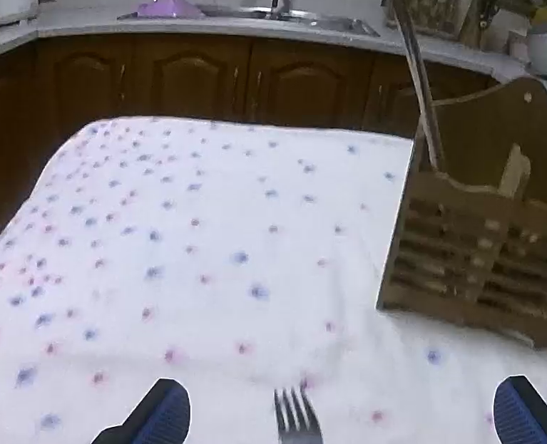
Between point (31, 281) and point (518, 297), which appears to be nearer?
point (518, 297)

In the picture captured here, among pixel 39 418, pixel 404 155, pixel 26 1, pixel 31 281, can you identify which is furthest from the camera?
pixel 26 1

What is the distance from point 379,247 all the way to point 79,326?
0.834ft

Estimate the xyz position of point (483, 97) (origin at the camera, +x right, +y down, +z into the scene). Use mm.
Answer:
(144, -91, 278)

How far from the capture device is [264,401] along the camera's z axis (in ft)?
0.790

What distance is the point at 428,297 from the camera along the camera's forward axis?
0.982ft

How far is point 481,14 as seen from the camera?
1371 mm

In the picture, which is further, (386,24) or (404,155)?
(386,24)

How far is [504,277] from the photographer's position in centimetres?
27.1

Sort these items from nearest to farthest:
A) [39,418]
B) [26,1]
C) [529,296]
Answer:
[39,418], [529,296], [26,1]

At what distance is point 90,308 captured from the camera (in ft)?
0.956

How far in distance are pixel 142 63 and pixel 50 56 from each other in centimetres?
32.0

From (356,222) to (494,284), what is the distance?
159 mm

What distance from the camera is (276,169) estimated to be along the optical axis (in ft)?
1.602

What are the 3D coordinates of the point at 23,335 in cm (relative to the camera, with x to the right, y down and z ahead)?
(-17.6, 7.2, 26.3)

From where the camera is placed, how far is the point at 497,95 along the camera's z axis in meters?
0.273

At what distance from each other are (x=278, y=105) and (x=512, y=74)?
2.319 feet

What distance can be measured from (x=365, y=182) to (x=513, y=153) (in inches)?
8.28

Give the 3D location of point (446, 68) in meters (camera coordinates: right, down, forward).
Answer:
(0.494, -0.465, 1.176)

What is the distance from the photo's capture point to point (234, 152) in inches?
20.33

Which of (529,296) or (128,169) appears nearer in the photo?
(529,296)

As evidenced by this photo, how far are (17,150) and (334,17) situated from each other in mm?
1206

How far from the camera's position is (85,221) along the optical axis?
379 millimetres
